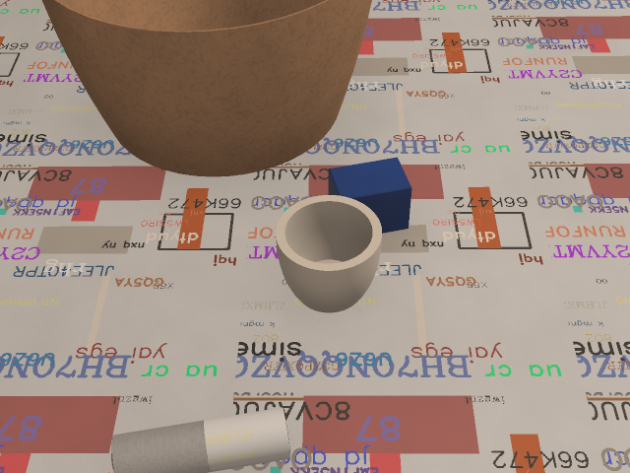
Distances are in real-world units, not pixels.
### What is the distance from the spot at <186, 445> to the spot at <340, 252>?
0.13 m.

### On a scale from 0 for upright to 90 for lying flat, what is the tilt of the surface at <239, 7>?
15 degrees.

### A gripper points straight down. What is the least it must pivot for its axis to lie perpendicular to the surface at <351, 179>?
0 degrees.

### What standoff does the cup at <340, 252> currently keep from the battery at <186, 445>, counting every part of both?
0.06 m.

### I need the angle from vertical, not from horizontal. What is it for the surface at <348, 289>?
7 degrees.

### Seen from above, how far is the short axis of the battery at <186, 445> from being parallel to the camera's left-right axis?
81 degrees.

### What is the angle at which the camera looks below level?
46 degrees.

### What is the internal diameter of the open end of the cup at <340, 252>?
0.04 m.

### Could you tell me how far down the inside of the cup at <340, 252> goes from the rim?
0.03 m.

